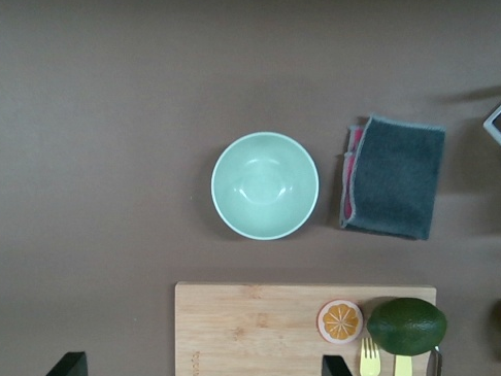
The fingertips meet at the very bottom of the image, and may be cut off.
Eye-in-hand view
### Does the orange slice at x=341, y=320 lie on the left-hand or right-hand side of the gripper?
right

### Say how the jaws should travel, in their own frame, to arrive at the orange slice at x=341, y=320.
148 millimeters right, then 105 millimeters down, then 323 millimeters forward

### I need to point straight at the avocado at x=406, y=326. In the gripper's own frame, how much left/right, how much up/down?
206 millimeters right, then 91 millimeters down

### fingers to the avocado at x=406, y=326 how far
352 millimeters

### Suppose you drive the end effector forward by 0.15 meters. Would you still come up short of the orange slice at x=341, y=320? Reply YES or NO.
YES

